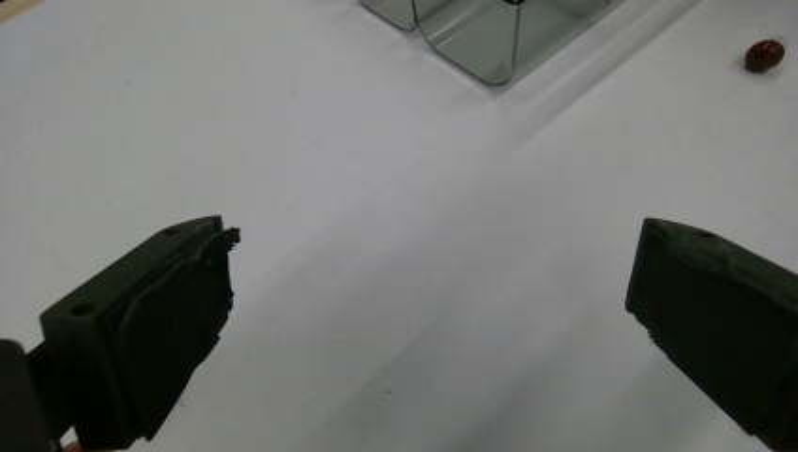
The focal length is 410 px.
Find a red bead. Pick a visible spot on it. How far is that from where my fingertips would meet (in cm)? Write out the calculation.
Where the fingertips would meet: at (436, 249), depth ≈ 11.2 cm
Red bead: at (766, 53), depth ≈ 15.6 cm
Forward = object depth - fingertip depth = 15.6 - 11.2 = 4.4 cm
Right of the fingertips ≈ 13.2 cm
Down from the fingertips ≈ -7.3 cm
Distance = √(forward² + right² + down²) = √(4.4² + 13.2² + (-7.3)²) = 15.7 cm
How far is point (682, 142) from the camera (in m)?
0.153
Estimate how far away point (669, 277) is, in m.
0.070
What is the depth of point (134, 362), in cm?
6.0
